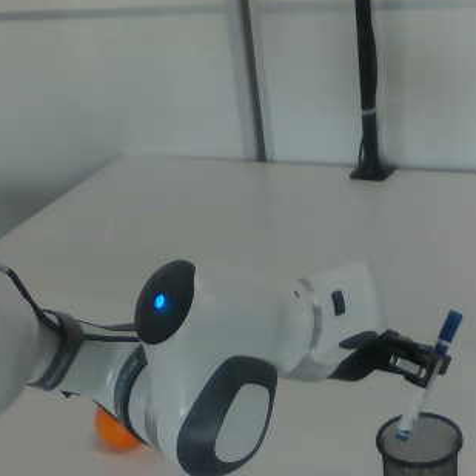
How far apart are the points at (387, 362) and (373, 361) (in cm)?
1.8
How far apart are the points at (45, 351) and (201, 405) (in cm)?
13.4
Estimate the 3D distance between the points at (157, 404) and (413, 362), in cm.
25.4
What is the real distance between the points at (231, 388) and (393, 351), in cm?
19.7
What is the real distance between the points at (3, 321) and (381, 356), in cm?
37.5
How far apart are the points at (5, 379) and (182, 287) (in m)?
0.166
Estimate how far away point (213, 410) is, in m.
0.734
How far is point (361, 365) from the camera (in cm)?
84.2
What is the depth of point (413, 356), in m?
0.906
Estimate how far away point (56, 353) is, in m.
0.763
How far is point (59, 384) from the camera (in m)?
0.781
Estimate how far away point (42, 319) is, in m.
0.739
